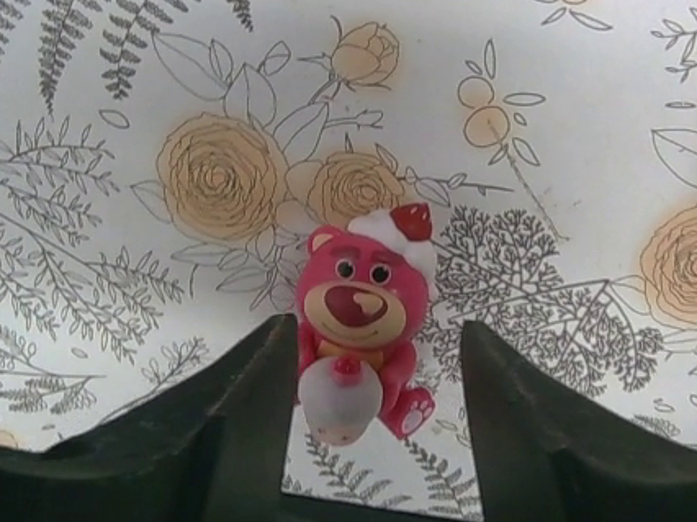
Which way should the camera pan to bring the floral-print table cover at (154, 66) to the middle of the frame: left or right? Answer: left
Hooking the floral-print table cover at (154, 66) and towing it rightward across the picture would take it which way, away from the centre or toward the centre? Answer: toward the centre
